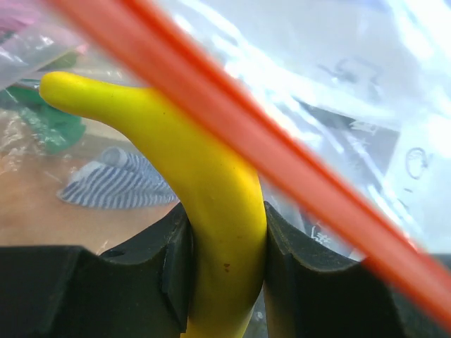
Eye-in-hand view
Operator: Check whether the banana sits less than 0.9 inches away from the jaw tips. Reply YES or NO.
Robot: NO.
